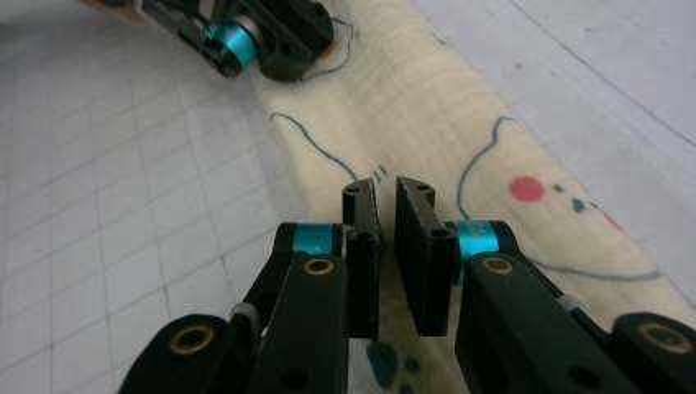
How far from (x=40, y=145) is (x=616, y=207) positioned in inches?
9.97

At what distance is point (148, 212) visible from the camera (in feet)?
0.482

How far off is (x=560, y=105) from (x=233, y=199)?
0.408 feet

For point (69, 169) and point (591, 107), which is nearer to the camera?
point (591, 107)

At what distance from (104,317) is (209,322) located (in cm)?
10.5

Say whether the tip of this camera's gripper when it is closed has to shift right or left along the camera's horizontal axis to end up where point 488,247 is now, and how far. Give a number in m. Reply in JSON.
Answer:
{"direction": "right", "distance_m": 0.020}

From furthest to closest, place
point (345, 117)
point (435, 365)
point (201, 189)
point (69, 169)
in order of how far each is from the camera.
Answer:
point (69, 169) → point (201, 189) → point (345, 117) → point (435, 365)

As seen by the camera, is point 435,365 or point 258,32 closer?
point 435,365

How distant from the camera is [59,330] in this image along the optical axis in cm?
13.3

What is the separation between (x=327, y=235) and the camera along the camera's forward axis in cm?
7.8

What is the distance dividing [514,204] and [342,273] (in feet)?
0.149

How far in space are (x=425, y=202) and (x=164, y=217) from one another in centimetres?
11.2

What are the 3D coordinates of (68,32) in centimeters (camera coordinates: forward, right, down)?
(22.4, -17.7, -10.4)

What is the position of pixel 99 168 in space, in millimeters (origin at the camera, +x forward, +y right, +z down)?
(165, -116, -13)

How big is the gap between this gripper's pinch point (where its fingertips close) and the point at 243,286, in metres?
0.052

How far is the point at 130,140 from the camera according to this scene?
0.551ft

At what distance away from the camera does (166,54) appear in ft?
0.623

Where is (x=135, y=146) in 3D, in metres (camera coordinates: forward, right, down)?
(0.165, -0.099, -0.023)

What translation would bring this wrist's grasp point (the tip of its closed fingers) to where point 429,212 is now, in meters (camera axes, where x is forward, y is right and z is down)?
(-0.036, 0.009, -0.003)

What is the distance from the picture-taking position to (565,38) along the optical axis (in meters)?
0.136

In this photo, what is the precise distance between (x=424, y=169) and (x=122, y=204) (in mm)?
131

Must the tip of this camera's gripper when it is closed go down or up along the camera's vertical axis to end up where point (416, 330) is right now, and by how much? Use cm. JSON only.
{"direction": "down", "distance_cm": 2.4}

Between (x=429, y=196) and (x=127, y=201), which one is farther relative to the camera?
(x=127, y=201)

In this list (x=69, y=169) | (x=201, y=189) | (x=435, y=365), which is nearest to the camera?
(x=435, y=365)

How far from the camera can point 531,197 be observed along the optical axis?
3.20 inches

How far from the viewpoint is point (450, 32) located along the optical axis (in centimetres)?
15.1

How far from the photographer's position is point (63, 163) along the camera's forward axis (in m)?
0.173
